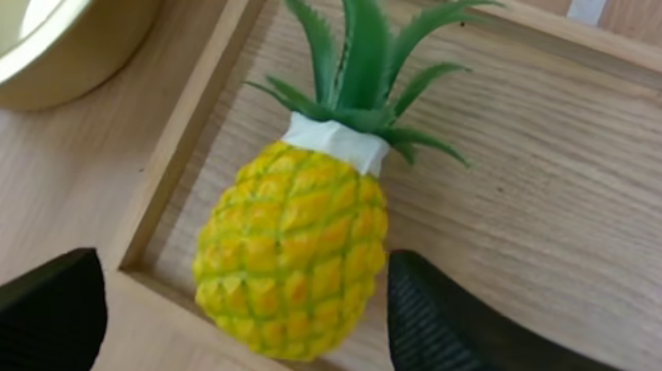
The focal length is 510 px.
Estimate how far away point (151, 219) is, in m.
0.202
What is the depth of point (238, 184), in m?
0.163
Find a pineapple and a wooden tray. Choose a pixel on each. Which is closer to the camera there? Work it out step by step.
Pineapple: at (290, 259), depth ≈ 14.1 cm
Wooden tray: at (583, 222), depth ≈ 18.3 cm
Compare the depths: 14.1 < 18.3
Closer to the camera: pineapple
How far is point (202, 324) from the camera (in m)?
0.186
